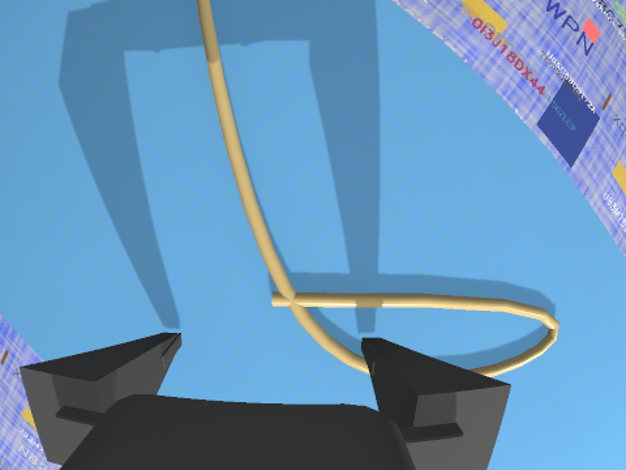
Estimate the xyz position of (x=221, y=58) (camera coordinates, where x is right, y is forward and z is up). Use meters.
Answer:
(-0.037, 0.141, 0.073)

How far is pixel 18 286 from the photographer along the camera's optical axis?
5.79 inches

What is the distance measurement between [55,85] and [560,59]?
244 millimetres

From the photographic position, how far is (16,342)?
0.493 feet

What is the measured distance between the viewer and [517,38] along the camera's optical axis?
14.5 centimetres

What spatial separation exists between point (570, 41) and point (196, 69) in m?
0.184

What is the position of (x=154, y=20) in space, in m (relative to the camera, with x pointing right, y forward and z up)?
(-0.068, 0.137, 0.095)

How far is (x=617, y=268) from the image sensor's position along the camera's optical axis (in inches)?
6.30

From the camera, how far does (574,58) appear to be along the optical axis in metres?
0.147

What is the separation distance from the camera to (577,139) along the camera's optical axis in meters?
0.152

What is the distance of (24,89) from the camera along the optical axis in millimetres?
137

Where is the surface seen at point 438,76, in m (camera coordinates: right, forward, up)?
(0.054, 0.146, 0.067)

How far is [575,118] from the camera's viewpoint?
150mm

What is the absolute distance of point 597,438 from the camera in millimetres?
173
